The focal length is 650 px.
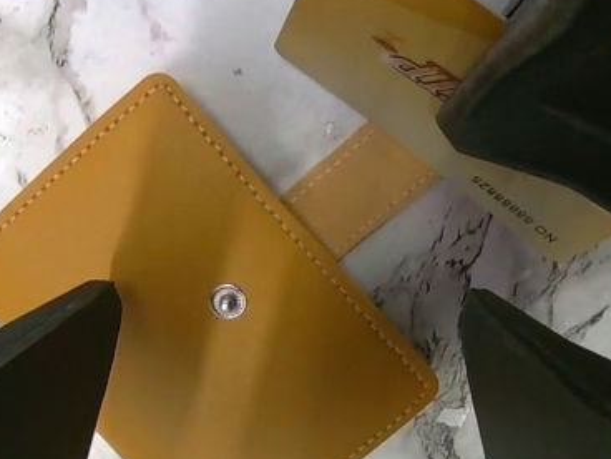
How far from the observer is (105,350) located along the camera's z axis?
14.3 centimetres

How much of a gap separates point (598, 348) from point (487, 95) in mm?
88

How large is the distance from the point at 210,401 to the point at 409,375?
5.1 cm

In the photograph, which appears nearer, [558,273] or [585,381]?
[585,381]

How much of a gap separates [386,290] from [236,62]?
0.221 ft

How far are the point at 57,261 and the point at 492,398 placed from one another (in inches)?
4.14

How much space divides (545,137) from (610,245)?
62 mm

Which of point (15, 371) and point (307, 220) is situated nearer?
point (15, 371)

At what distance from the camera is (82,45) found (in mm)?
159

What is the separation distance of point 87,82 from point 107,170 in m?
0.026

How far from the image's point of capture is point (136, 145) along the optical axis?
15.1 cm

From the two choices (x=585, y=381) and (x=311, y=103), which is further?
(x=311, y=103)

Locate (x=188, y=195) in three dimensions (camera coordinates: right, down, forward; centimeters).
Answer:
(-2.8, -0.8, 15.4)

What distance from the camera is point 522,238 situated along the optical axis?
0.157 meters

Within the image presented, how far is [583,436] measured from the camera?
8.2cm

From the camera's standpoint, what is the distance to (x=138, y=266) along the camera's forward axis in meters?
0.158

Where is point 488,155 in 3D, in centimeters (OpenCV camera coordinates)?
(3.5, -1.4, 12.4)

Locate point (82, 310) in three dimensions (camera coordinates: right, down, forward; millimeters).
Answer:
(-44, 16, 128)

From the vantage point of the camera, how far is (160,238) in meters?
0.156

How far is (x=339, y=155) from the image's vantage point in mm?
157

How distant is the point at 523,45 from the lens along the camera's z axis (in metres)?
0.087
